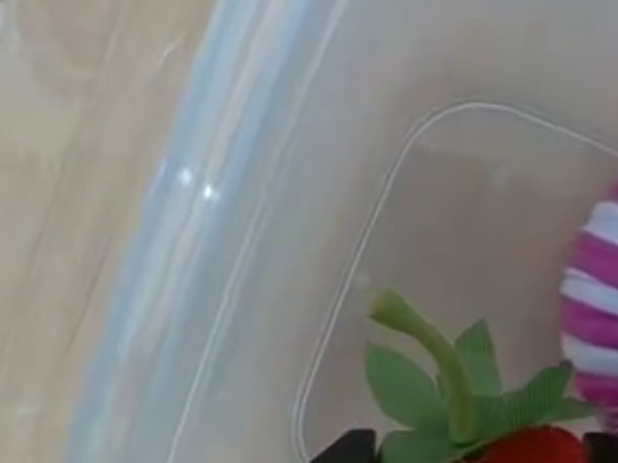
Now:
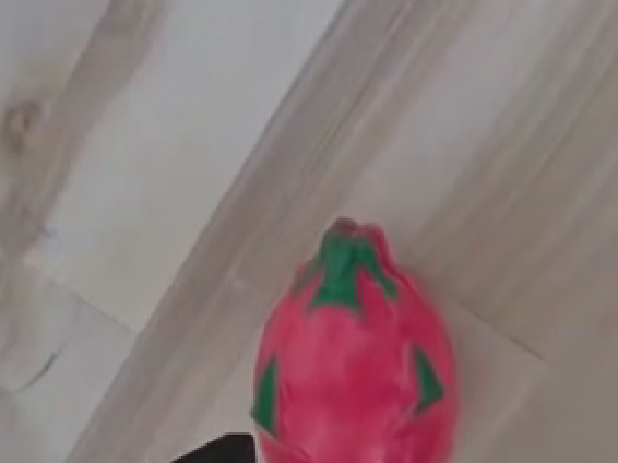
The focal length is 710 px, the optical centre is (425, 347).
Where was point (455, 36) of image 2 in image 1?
out of view
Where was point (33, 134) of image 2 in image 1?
out of view
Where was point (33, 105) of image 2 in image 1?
out of view
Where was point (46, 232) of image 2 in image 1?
out of view
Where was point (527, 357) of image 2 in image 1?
out of view
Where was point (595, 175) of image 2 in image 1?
out of view
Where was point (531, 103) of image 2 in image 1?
out of view
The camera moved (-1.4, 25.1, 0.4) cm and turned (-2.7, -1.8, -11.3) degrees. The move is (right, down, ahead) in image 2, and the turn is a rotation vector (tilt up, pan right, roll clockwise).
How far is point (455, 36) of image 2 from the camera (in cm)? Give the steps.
In image 1: out of view, so can't triangulate
Depth ≈ 17.1 cm
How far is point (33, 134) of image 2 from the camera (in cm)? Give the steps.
In image 1: out of view, so can't triangulate
Depth ≈ 18.0 cm
